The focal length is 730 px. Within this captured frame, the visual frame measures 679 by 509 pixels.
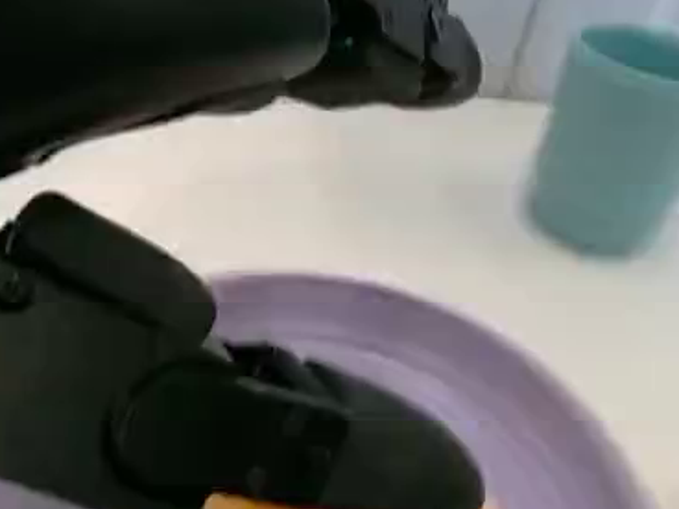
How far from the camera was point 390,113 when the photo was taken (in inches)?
17.13

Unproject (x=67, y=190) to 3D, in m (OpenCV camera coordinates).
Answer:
(-0.124, -0.029, 0.331)

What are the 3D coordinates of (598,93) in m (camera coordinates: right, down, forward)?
(0.105, -0.066, 0.294)

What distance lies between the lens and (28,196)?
32.5cm

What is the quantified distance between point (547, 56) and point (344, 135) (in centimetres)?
14.5

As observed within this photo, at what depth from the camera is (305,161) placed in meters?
0.379

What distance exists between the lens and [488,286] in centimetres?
31.1

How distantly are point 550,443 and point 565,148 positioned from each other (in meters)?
0.147

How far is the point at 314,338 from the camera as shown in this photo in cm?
26.2

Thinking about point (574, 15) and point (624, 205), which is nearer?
point (624, 205)

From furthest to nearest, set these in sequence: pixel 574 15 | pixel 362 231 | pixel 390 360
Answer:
pixel 574 15 → pixel 362 231 → pixel 390 360

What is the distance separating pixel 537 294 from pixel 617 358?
43 millimetres

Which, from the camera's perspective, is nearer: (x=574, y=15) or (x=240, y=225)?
(x=240, y=225)

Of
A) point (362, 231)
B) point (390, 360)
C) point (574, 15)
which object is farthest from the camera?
point (574, 15)

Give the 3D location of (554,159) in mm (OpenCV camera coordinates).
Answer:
(98, -44, 331)

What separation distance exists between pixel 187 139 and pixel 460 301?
17.4 centimetres

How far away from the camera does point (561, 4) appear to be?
0.429 m

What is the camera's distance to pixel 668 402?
26.7cm

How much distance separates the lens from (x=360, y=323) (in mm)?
263

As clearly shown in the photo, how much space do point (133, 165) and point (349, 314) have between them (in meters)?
0.154

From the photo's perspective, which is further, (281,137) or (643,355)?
(281,137)

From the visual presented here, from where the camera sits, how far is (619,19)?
0.439m
